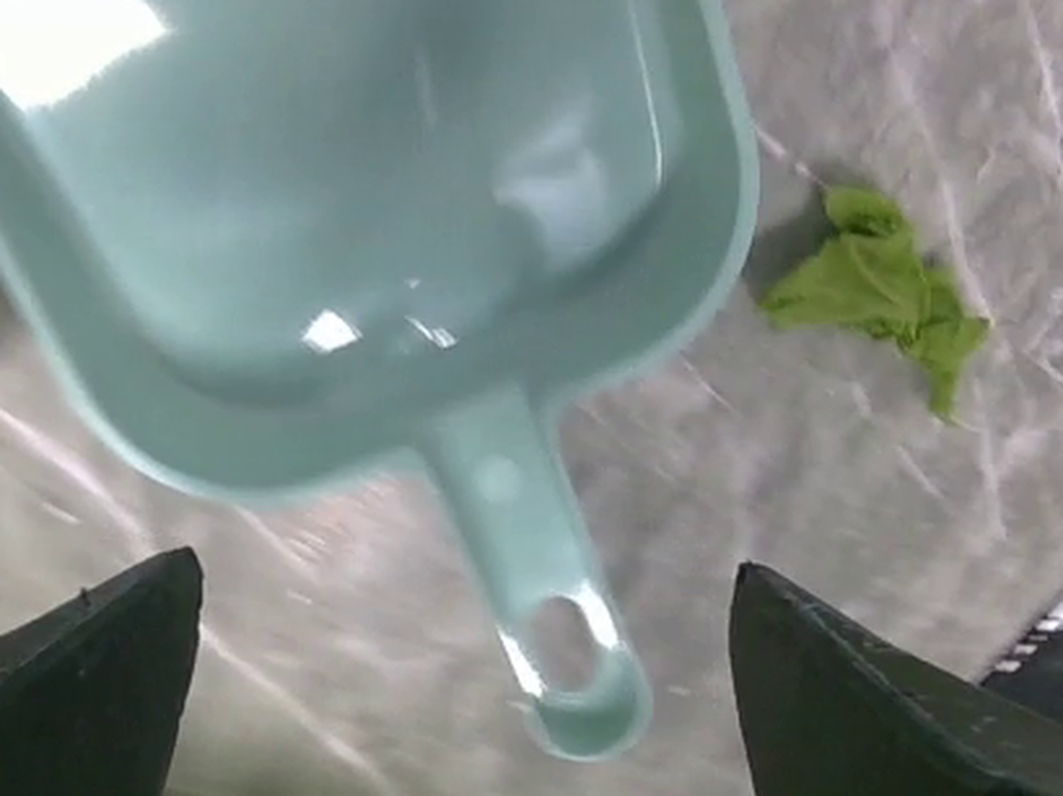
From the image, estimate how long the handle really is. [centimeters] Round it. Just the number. 8
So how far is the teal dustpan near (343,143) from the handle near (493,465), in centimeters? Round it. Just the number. 7
